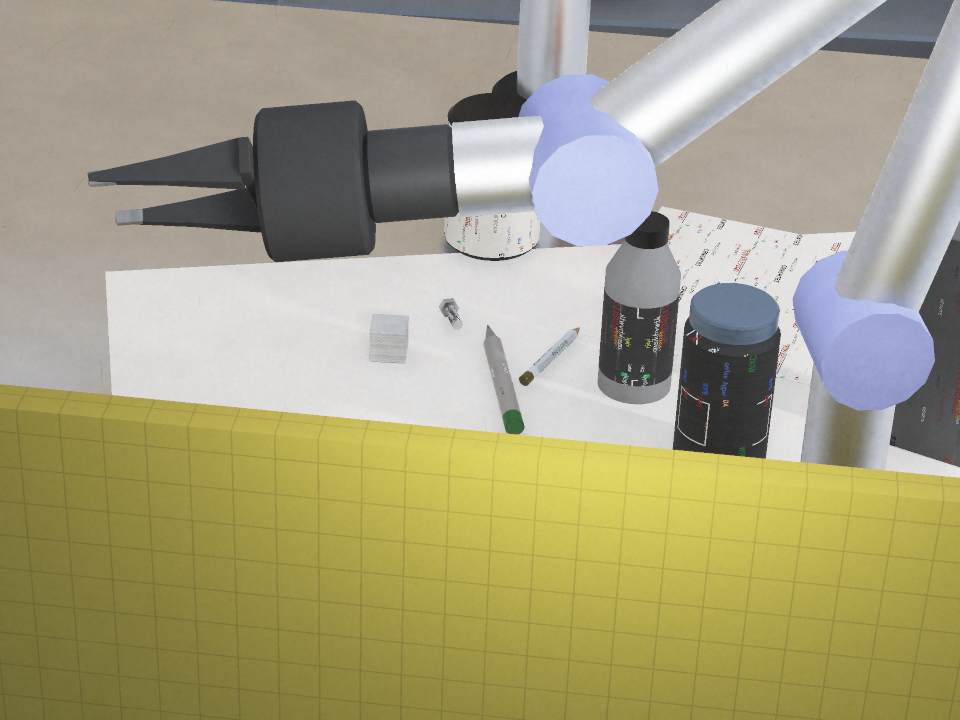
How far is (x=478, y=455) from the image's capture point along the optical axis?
1084mm

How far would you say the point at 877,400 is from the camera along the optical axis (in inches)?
53.08

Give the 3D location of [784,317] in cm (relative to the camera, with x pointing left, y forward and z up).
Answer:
(-22.6, 170.4, 3.1)

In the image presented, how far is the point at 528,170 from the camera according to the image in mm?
1225

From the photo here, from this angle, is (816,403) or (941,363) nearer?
(816,403)

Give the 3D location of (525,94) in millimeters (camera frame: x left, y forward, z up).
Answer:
(-38, 1917, 221)

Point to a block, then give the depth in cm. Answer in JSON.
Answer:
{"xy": [388, 338], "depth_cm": 162.2}

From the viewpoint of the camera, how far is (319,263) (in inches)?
68.84

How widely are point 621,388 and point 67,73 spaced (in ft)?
2.215

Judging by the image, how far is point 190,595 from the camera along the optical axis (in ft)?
3.776

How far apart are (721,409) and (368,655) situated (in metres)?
0.403

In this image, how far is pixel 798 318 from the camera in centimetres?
138.3

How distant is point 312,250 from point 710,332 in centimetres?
32.6

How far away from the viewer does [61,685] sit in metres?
1.194

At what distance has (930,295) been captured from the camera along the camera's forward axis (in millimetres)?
1497

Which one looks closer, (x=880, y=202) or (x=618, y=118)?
(x=618, y=118)

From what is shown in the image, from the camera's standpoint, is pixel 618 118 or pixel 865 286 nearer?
pixel 618 118

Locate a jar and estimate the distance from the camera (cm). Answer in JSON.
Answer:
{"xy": [728, 371], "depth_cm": 146.4}

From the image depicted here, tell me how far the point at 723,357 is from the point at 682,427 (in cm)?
7.0
